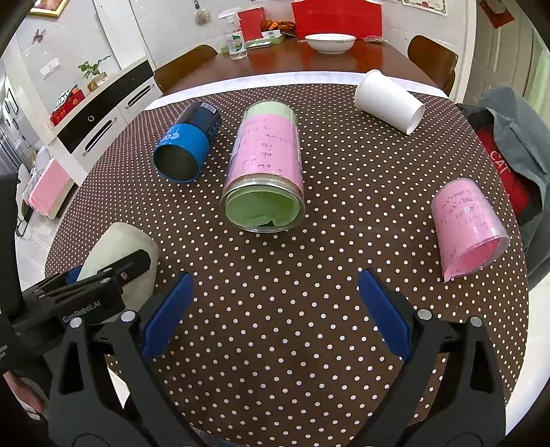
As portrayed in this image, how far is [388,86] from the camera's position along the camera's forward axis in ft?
0.720

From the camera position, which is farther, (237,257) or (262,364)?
(237,257)

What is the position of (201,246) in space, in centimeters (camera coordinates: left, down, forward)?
(7.6, 3.4, 20.4)

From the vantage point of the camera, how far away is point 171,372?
132 mm

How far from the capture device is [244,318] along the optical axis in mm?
157

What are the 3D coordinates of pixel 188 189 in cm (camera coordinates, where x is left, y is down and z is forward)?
(11.2, -3.0, 25.5)

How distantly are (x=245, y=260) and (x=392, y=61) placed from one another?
2.243 feet

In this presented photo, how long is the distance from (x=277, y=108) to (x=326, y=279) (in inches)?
6.94

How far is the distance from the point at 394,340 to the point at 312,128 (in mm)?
274

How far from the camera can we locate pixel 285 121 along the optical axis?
7.85 inches

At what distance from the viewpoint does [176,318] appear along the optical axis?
8.4 cm

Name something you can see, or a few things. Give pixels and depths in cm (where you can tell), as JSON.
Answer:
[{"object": "clear jar", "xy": [264, 169]}, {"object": "pale frosted cup", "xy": [117, 243], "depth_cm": 14.7}, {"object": "blue can", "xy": [187, 149], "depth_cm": 21.9}, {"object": "white bowl", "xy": [329, 42], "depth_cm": 47.1}, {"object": "pink cup", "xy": [469, 227]}, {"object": "wooden table", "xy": [292, 62], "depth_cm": 49.6}]

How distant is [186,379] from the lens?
12.8 centimetres

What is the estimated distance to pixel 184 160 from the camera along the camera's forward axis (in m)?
0.236

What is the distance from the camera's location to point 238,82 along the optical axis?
445 mm

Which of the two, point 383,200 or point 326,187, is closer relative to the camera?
point 383,200

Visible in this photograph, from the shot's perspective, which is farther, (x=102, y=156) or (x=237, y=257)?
(x=102, y=156)

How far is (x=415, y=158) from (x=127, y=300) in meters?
0.341
